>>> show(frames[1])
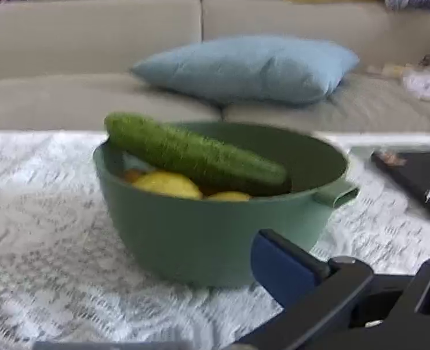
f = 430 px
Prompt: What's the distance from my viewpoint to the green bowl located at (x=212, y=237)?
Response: ~265mm

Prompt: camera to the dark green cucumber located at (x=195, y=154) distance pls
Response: ~343mm

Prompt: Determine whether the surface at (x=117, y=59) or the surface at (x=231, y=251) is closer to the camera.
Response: The surface at (x=231, y=251)

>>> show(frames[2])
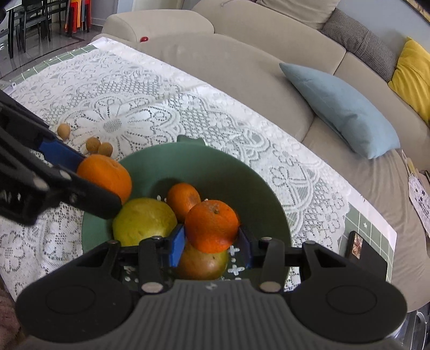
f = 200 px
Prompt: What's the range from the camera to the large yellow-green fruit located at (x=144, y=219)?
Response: ~180mm

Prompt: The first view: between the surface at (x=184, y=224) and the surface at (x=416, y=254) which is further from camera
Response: The surface at (x=416, y=254)

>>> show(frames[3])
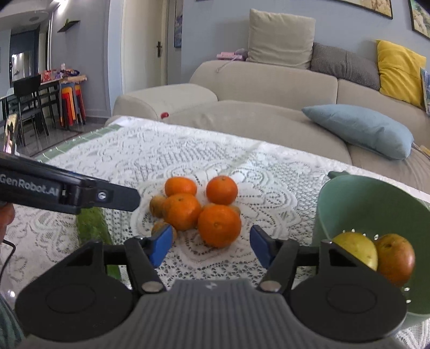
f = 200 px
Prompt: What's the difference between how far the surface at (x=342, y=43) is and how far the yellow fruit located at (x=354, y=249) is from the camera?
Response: ~759mm

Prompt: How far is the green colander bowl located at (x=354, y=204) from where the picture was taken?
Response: ~208mm

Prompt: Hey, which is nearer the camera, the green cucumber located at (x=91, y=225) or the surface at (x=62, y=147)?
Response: The green cucumber located at (x=91, y=225)

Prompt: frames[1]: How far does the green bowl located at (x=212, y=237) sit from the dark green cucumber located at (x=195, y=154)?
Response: ~97mm

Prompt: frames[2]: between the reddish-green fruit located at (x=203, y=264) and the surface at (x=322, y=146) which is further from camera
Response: The surface at (x=322, y=146)

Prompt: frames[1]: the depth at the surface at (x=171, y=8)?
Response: ~1378mm

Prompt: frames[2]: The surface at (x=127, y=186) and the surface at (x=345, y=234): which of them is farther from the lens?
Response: The surface at (x=345, y=234)

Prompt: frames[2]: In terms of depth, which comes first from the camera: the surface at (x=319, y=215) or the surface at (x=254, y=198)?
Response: The surface at (x=254, y=198)

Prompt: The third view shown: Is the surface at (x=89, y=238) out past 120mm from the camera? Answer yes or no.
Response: Yes

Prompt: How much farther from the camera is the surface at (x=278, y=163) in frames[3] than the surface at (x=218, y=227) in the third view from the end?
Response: 152mm

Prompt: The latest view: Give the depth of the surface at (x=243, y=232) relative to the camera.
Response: ~240mm

